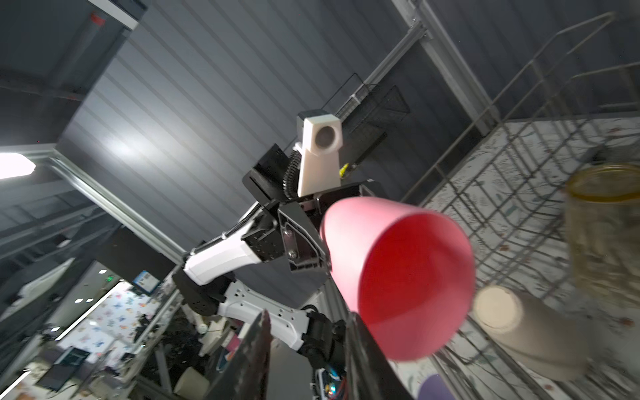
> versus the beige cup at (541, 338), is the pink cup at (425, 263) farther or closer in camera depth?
Closer
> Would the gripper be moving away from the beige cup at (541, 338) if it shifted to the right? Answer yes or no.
No
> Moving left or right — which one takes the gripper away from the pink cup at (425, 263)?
Left
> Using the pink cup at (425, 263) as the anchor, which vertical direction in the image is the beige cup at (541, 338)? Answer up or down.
Down
